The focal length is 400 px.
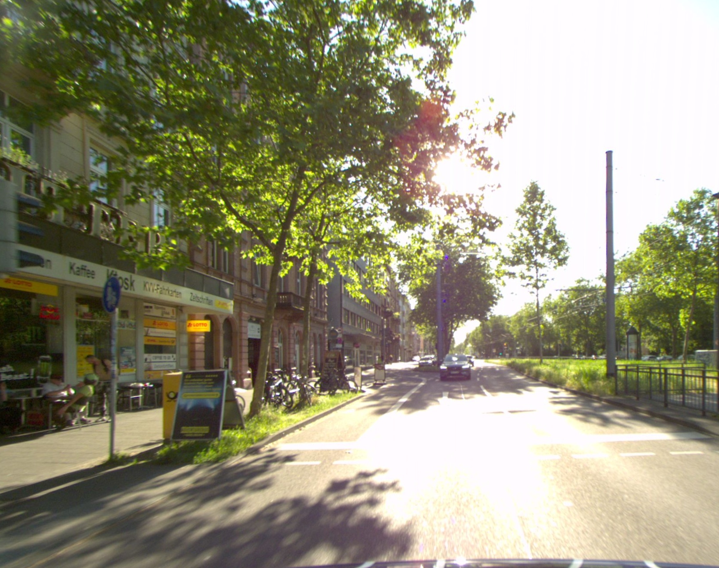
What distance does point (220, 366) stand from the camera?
18554 millimetres

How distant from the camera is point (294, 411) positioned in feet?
42.1

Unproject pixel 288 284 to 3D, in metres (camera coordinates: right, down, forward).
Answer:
(-4.11, 0.12, 26.64)

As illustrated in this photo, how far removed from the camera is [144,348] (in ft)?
47.8

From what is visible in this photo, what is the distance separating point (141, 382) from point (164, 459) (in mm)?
7913

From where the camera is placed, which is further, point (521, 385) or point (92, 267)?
point (521, 385)

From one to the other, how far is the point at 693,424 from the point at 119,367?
50.8 feet

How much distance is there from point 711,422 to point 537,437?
359 centimetres

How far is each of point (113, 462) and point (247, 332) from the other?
1348 centimetres

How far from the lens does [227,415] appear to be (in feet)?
27.7

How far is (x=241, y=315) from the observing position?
20.4 metres

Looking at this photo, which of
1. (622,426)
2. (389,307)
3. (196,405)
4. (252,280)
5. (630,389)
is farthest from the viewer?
(389,307)

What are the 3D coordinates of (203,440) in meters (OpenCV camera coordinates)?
(-2.57, 2.65, 7.15)

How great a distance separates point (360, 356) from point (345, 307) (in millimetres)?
8402

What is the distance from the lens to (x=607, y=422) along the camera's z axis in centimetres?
877

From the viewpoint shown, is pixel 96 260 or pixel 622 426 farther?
pixel 96 260

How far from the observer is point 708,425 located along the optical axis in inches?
256

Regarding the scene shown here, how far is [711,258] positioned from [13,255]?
3001 cm

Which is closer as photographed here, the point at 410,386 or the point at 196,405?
the point at 196,405

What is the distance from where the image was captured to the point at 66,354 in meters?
11.8

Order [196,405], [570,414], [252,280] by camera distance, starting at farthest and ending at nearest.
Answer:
[252,280], [570,414], [196,405]

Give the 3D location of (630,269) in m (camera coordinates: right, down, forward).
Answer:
(31.95, -2.16, 43.75)

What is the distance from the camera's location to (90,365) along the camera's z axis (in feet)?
36.1
